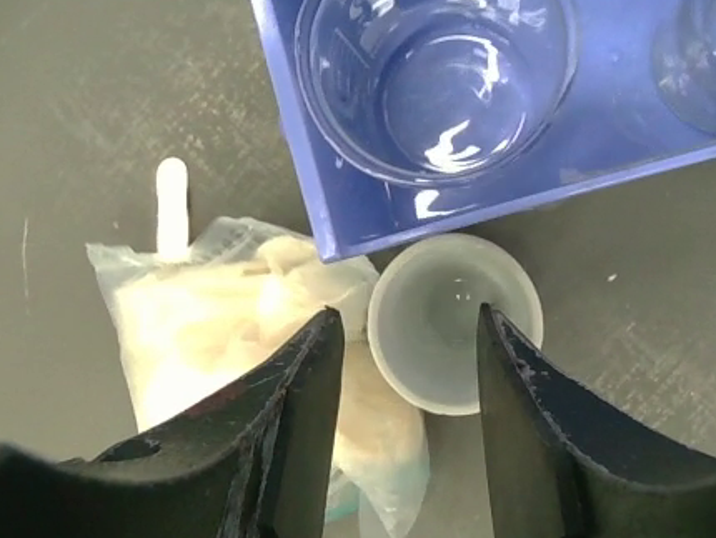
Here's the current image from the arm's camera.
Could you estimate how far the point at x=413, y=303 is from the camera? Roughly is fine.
18 cm.

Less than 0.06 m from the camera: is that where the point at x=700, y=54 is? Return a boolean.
False

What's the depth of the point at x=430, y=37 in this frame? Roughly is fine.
20 cm.

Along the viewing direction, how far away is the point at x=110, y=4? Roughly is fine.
22 cm.

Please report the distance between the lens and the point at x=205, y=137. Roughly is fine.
22 cm.

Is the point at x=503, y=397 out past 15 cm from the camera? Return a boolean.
False

